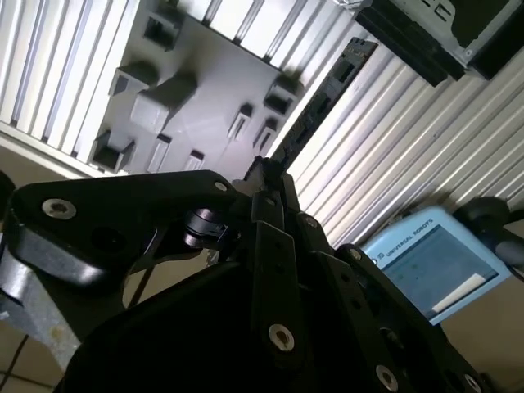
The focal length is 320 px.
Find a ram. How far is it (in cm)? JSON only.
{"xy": [318, 98], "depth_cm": 14.7}
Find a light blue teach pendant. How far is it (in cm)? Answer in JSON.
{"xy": [434, 262], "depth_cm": 48.0}
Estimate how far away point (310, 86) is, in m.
0.40
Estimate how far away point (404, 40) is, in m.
0.24
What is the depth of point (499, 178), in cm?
45.4
